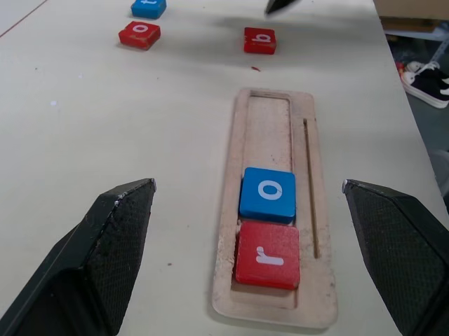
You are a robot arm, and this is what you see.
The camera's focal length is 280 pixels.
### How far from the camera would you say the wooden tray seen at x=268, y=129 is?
20.3cm

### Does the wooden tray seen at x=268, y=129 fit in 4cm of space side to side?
no

